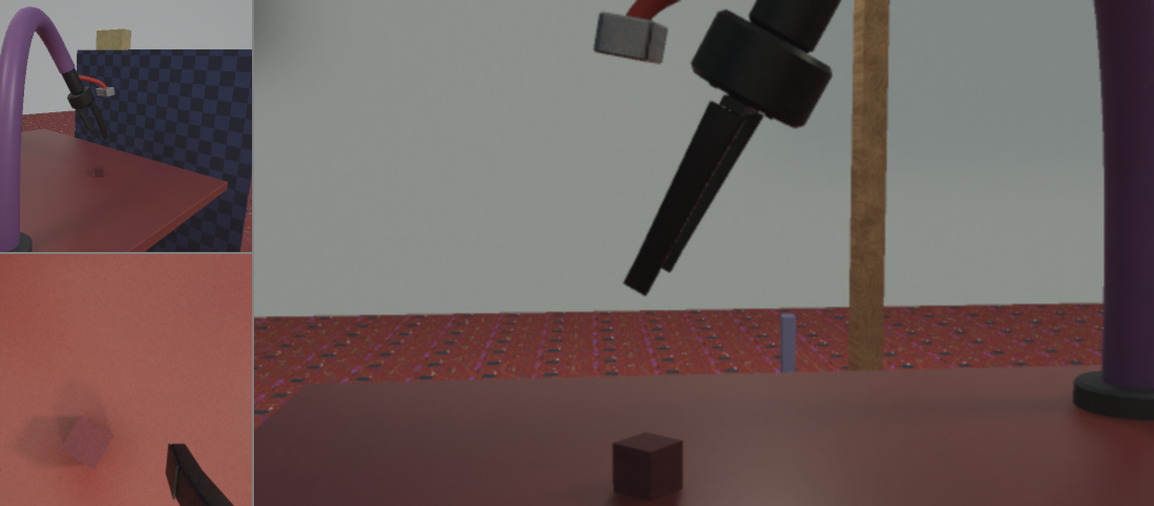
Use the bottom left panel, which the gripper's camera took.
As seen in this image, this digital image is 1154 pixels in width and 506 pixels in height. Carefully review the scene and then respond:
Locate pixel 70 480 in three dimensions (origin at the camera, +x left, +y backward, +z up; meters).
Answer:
(0.047, -0.244, -0.085)

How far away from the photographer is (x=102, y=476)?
0.247 meters

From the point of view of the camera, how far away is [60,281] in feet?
0.889

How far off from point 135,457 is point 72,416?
0.216 feet

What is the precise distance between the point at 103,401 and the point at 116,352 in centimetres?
4.7

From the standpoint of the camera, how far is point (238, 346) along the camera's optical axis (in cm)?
27.9

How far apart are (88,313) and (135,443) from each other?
4.98 inches

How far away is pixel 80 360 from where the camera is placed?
10.27 inches

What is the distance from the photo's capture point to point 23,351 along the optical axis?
0.256m

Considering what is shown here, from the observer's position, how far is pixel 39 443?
0.805 ft

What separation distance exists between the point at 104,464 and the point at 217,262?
0.224 meters

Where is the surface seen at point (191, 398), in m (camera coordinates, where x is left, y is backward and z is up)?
(-0.059, -0.266, -0.017)

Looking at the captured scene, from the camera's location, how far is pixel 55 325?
0.263 metres

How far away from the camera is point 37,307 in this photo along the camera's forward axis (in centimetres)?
26.4

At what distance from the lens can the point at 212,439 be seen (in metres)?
0.262

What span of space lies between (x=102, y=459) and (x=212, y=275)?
20.7 cm

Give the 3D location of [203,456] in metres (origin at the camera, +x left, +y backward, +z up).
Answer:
(-0.068, -0.259, -0.067)
